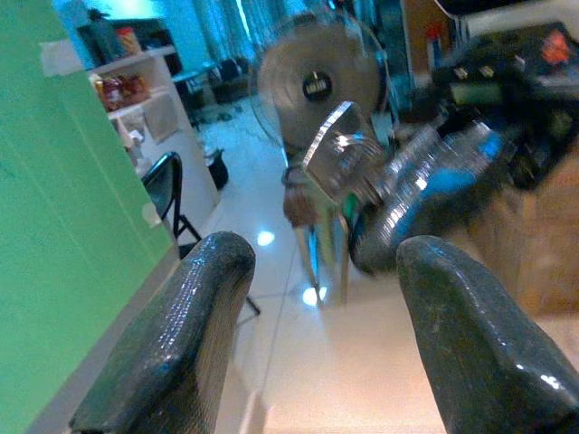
Measured from the camera, the surface at x=39, y=158 is 49.2 centimeters away.
Measured from the camera, the surface at x=308, y=104 is 115.1 centimeters away.
Measured from the camera, the surface at x=51, y=191 is 49.9 centimeters away.
Measured from the camera, the surface at x=469, y=289 is 7.1 centimeters away.
Measured from the camera, the surface at x=290, y=108 is 116.2 centimeters away.
Measured from the camera, the surface at x=488, y=368 is 6.2 centimeters away.
The camera sees the surface at x=89, y=221 at a depth of 55.2 centimeters.
The straight-line distance between the surface at x=51, y=191 and the surface at x=39, y=158 is 4.6 centimeters.
